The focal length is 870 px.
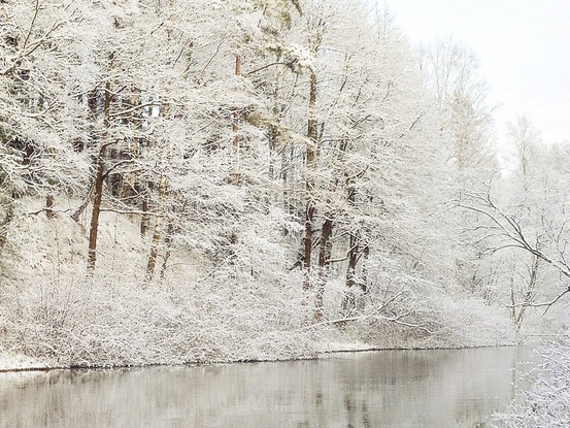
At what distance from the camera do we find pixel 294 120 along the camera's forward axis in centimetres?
3765

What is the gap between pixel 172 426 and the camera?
13652mm

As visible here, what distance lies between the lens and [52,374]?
72.7ft

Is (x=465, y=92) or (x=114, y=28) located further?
(x=465, y=92)

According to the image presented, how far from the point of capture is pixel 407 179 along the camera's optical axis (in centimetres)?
3941

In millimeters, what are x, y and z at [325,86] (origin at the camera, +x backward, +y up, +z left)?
(-38413, 5493, -1680)

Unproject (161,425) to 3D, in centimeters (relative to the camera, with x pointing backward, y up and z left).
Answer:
(-1373, -341, 200)

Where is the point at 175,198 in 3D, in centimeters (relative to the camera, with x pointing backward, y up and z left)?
(-2994, 52, 380)

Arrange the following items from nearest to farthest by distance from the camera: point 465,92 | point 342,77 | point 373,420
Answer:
point 373,420
point 342,77
point 465,92

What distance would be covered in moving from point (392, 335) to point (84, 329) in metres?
19.1

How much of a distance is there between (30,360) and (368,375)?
9648 millimetres

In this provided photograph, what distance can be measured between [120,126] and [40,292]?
6609 millimetres

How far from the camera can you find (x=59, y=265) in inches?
1062

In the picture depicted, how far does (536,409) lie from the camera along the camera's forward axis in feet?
44.3

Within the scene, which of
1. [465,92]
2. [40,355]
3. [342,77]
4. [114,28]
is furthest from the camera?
[465,92]

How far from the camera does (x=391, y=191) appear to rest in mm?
38590

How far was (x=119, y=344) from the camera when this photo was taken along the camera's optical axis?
24598mm

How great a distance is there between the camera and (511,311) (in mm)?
51360

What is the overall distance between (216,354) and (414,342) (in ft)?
48.2

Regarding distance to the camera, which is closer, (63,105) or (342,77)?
(63,105)

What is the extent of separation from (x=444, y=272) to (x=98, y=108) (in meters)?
20.3

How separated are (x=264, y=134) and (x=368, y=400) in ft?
52.4

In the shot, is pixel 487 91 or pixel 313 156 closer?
pixel 313 156
